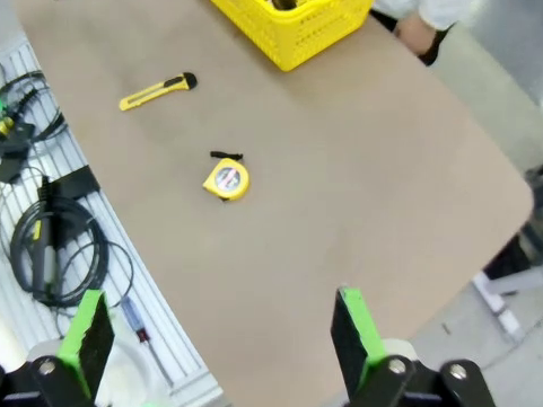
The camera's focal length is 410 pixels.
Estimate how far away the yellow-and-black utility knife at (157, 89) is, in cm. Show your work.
Physical span: about 14.1 cm
Edges: (120, 102), (195, 78)
Span in pixels = sqrt((195 - 120)^2 + (102 - 78)^2) = 79 px
Depth = focal length * physical span / span in pixels = 410 * 14.1 / 79 = 73.2 cm
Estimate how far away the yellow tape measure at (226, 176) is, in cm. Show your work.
Physical span: about 7.1 cm
Edges: (223, 200), (230, 155)
Span in pixels = sqrt((230 - 223)^2 + (200 - 155)^2) = 46 px
Depth = focal length * physical span / span in pixels = 410 * 7.1 / 46 = 63.3 cm
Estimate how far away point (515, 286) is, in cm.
106.3
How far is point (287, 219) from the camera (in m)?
0.605
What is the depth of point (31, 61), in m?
0.983
